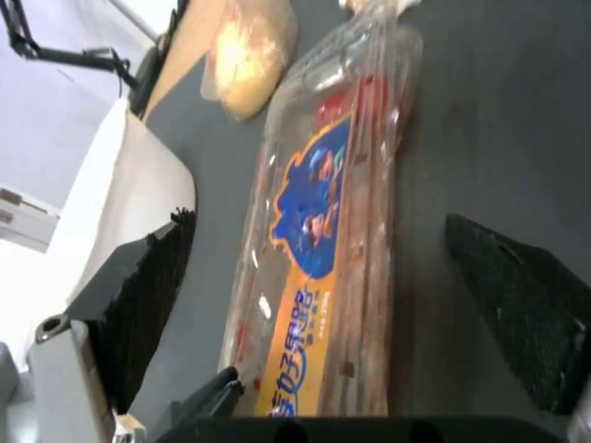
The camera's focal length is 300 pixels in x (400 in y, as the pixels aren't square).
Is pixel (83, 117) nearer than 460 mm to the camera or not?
No

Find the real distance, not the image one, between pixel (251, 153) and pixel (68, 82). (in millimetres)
Approx. 1066 mm

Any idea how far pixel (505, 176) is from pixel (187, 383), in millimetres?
Approx. 232 mm

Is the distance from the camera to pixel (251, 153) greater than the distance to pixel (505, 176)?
Yes

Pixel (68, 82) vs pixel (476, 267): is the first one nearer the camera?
No

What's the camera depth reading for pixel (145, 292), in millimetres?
Approx. 85 mm

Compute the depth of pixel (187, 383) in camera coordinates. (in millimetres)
Approx. 234 mm

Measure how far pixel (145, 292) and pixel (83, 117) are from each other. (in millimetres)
Approx. 1226 mm

